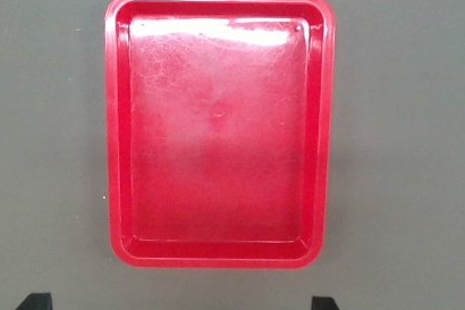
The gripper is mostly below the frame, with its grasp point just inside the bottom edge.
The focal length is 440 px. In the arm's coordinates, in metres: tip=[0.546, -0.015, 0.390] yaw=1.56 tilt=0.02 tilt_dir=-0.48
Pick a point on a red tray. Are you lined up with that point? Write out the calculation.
Red tray: at (220, 75)
Going straight down, the gripper lands at: (205, 152)
Gap right in the picture ≈ 0.020 m
Gap up in the picture ≈ 0.095 m
Picture right, in the arm's axes = (cos(yaw), sin(yaw)) = (cos(1.56), sin(1.56)) = (0.011, 1.000)
Picture up, in the arm's axes = (-sin(yaw), cos(yaw)) = (-1.000, 0.011)
Move = gap right * picture right + gap up * picture up = 0.020 * (0.011, 1.000) + 0.095 * (-1.000, 0.011) = (-0.095, 0.021) m
Goal = tip + move = (0.546, -0.015) + (-0.095, 0.021) = (0.451, 0.006) m
Distance to move = sqrt((-0.095)^2 + 0.021^2) = 0.097 m
Lined up (within 0.02 m)? 0.097 >= 0.02, so no
